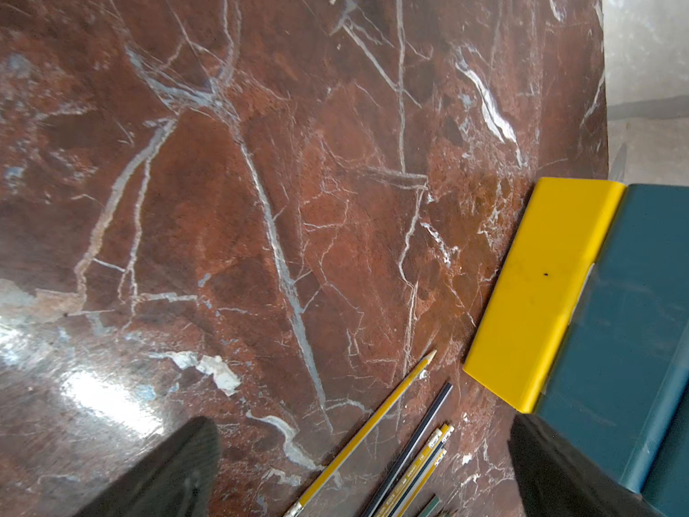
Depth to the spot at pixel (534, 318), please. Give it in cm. 26.2 centimeters, roughly.
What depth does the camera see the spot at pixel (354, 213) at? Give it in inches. It's 8.3 inches away.
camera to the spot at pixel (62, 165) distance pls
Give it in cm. It's 13.6 centimeters away.
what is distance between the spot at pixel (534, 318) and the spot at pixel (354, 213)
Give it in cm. 18.7 centimeters or so.
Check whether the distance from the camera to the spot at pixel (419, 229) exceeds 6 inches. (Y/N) Y
